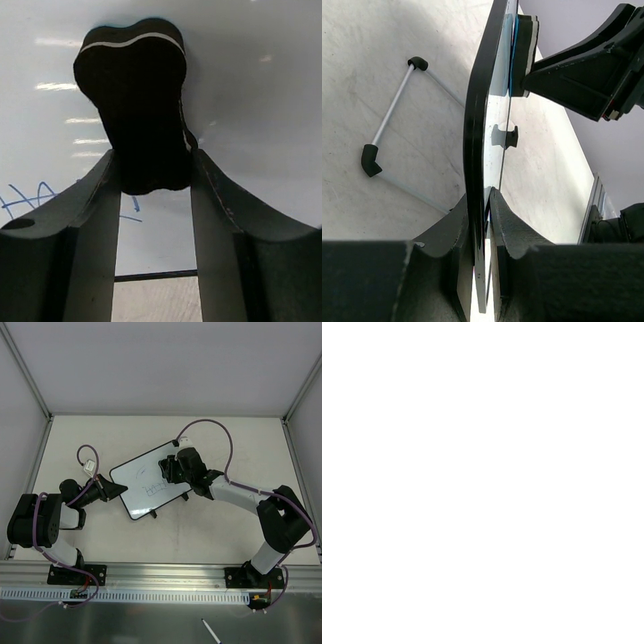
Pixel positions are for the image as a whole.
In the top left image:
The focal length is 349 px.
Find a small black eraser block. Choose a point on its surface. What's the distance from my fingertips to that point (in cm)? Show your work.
Where the fingertips would meet: at (156, 159), depth ≈ 14.9 cm
Small black eraser block: at (134, 110), depth ≈ 13.4 cm
Forward = object depth - fingertip depth = 13.4 - 14.9 = -1.5 cm
Right of the fingertips ≈ -0.8 cm
Down from the fingertips ≈ -2.1 cm
Total distance = sqrt(forward^2 + right^2 + down^2) = sqrt((-1.5)^2 + (-0.8)^2 + (-2.1)^2) = 2.7 cm
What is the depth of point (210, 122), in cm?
16.1
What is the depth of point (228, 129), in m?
0.163
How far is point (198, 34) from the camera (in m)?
0.138
